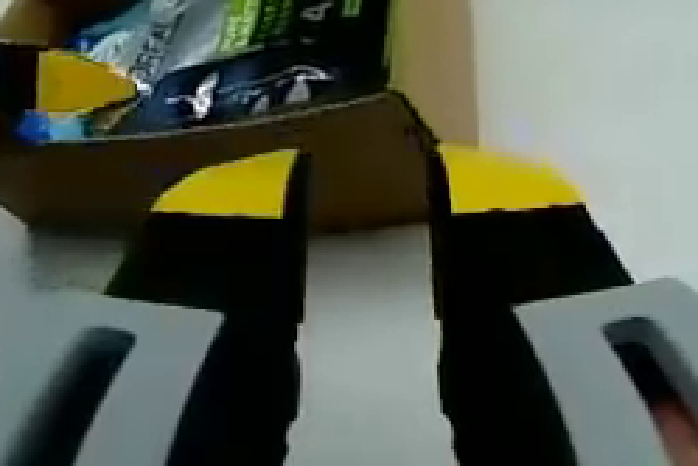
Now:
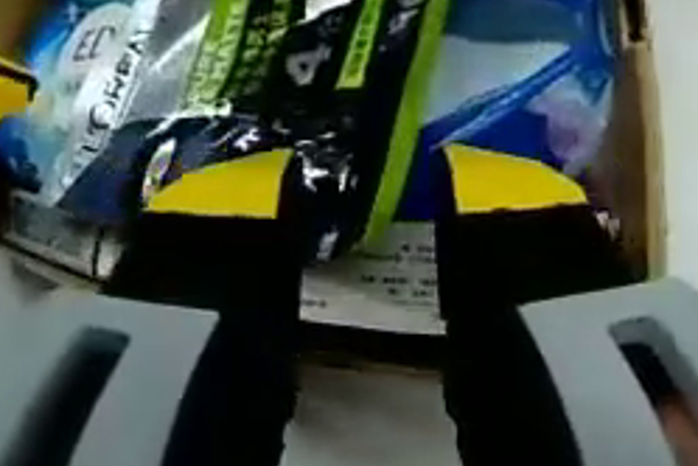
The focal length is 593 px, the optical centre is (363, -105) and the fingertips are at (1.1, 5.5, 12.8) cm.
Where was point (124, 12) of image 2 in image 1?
[130, 36]
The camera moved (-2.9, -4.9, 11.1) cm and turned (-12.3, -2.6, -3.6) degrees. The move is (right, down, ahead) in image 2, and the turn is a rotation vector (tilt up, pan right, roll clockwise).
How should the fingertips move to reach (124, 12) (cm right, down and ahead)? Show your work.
Same point in image 1: (130, 36)
Lens distortion: large, but it mostly cancels out here
Without the rotation = (130, 36) rotated by (12.3, 2.6, 3.6) degrees = (162, -108)
Disparity in y = -108 - 12 = -120 px
Pixels from centre = -108 - (-105) = -3 px
Depth = (focal length × move down - pixels from centre × move ahead) / disparity = (593 × (-4.9) - (-3) × 11.1) / (-120) = (-2905.7 - (-33.3)) / (-120) = -2872.4 / (-120) = 23.9 cm
Right of the camera ≈ -10.4 cm
Down from the camera ≈ 5.1 cm
From the fingertips = (right, down, depth) - fingertips = (-10.4, 5.1, 23.9) - (1.1, 5.5, 12.8) = (-11.5, -0.4, 11.1) cm
Is that point where the fingertips would close? no
